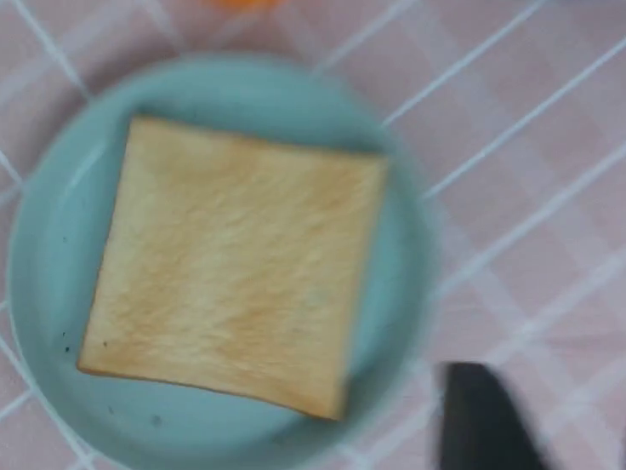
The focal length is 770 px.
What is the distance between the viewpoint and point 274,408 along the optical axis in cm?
35.9

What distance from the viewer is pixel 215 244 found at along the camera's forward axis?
33.0cm

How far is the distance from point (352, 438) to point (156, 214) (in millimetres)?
141

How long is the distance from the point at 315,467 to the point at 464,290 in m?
0.111

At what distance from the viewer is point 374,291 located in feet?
1.198

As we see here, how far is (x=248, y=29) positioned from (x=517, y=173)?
0.499ft

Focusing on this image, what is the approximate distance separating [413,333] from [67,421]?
6.30 inches

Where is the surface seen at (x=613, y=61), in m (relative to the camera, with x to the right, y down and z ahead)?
(0.152, -0.088, 0.399)

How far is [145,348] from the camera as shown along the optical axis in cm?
32.4

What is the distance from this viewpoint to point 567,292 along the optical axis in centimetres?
38.4

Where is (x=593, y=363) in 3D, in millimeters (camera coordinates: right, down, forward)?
(135, 62, 381)

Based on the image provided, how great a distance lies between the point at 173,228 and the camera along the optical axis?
329 millimetres

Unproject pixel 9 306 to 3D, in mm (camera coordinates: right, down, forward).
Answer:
(-135, 32, 336)

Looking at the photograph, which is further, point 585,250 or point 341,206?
point 585,250

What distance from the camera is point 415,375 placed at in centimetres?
37.2

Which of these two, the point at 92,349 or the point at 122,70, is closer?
the point at 92,349

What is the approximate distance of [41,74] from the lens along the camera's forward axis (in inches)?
14.64

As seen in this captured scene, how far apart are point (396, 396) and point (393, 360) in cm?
2.9

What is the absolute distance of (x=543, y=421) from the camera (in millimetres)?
375
